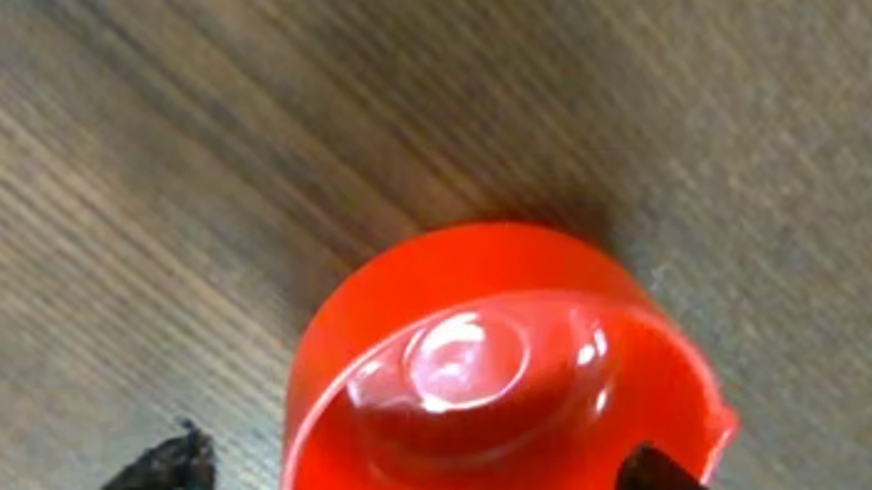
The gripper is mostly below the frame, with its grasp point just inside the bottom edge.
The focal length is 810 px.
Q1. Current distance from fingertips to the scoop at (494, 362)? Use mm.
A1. The fingertips are 34mm from the scoop at (494, 362).

